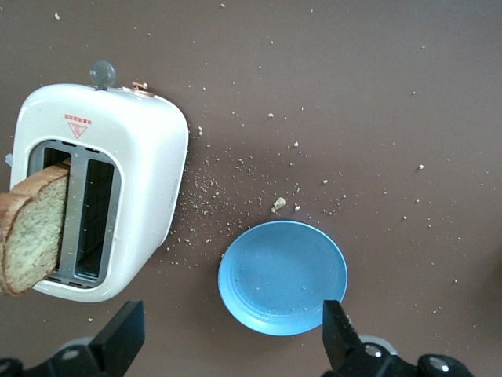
Tell me the name of whichever is closer to the gripper's fingertips, the toaster or the blue plate at (x=283, y=267).
The toaster
Which lateral direction decreases the gripper's distance from the bread slice?
Left
With the toaster as the reference, is the bread slice down or up on screen?
Down
i need to know: does the bread slice go farther from the camera or closer to the camera when it's moved to the blue plate at (x=283, y=267)?
Farther
